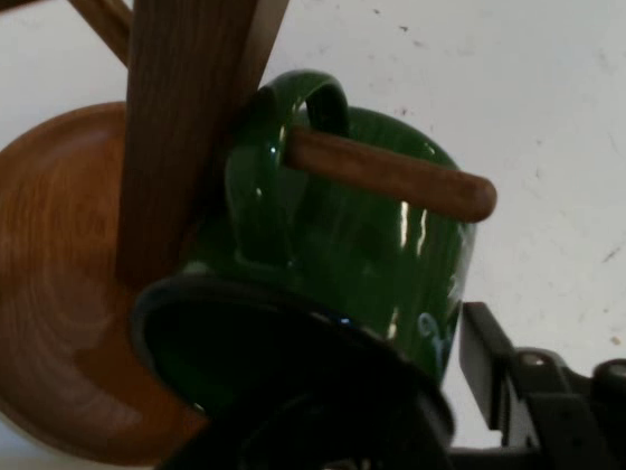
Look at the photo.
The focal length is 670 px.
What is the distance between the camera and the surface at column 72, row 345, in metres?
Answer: 0.256 m
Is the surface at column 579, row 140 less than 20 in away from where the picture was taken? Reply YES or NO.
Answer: YES
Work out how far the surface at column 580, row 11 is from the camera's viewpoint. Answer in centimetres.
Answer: 42.7 cm
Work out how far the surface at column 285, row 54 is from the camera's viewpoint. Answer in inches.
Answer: 13.8 in
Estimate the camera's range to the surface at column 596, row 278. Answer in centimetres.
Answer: 34.6 cm
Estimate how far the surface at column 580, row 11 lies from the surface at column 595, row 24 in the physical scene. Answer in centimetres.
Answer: 1.2 cm
